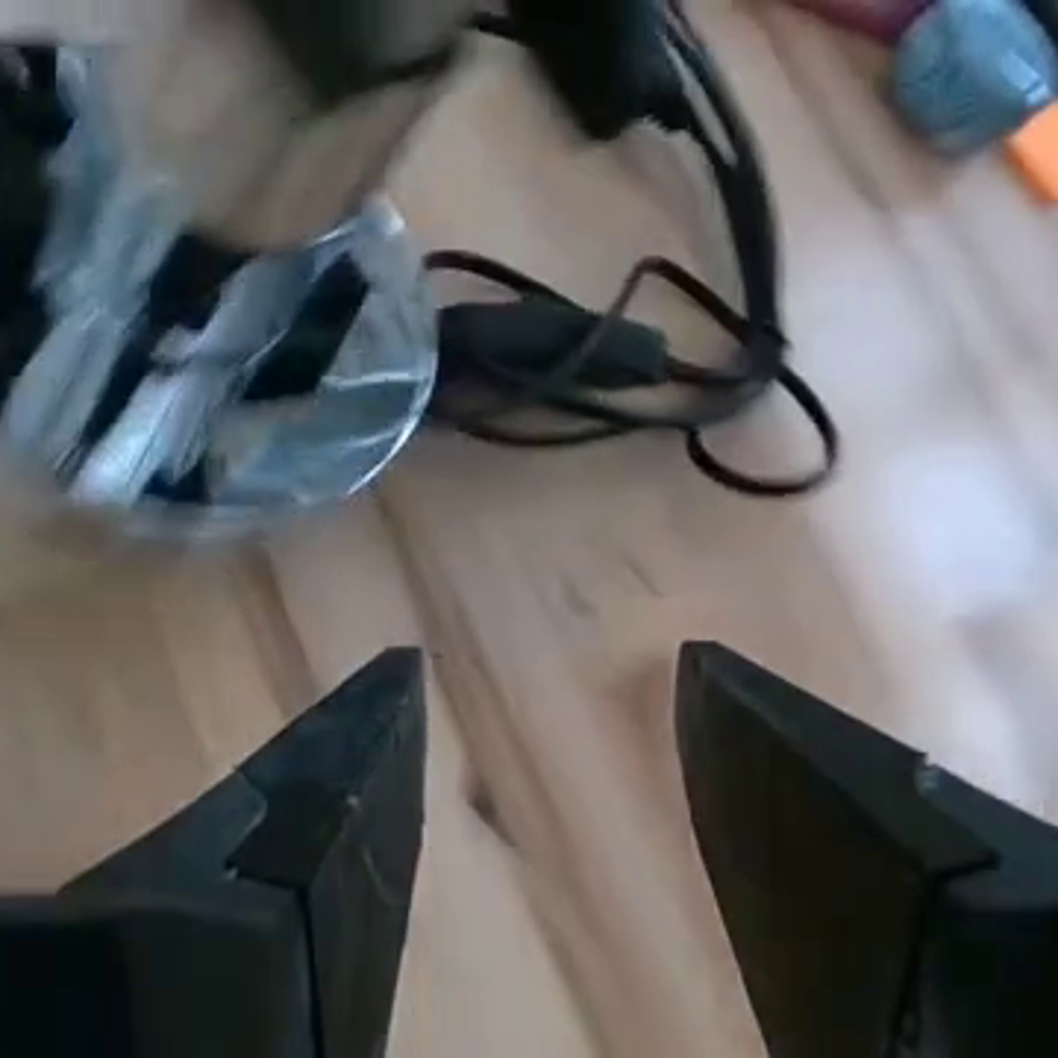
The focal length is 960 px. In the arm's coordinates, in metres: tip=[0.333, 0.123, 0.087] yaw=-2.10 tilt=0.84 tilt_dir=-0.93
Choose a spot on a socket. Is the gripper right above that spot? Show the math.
Socket: at (142, 327)
Spot straight below the gripper: (330, 797)
Error right in the picture ≈ -0.051 m
Error up in the picture ≈ 0.067 m
Picture right, in the arm's axes = (cos(yaw), sin(yaw)) = (cos(-2.10), sin(-2.10)) = (-0.505, -0.863)
Picture up, in the arm's axes = (-sin(yaw), cos(yaw)) = (0.863, -0.505)
Move = error right * picture right + error up * picture up = -0.051 * (-0.505, -0.863) + 0.067 * (0.863, -0.505) = (0.084, 0.010) m
New position = tip + move = (0.333, 0.123) + (0.084, 0.010) = (0.417, 0.133) m
Distance to move = sqrt(0.084^2 + 0.010^2) = 0.085 m
Lined up (within 0.02 m)? 0.085 >= 0.02, so no
